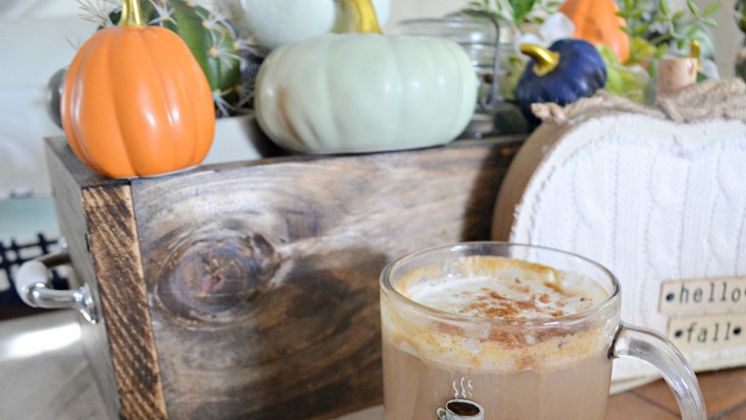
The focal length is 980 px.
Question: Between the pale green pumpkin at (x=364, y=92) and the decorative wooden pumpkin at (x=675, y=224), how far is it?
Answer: That's roughly 7.3 inches.

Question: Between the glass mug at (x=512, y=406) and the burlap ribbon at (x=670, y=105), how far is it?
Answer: That's roughly 9.0 inches.

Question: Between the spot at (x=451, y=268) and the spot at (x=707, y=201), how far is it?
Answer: That's roughly 7.0 inches.

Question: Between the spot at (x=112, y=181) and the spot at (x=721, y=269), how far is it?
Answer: That's roughly 12.9 inches.

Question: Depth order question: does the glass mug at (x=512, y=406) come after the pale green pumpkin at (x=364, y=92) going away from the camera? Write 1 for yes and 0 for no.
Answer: 0

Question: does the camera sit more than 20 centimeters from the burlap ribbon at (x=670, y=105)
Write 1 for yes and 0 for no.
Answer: 1

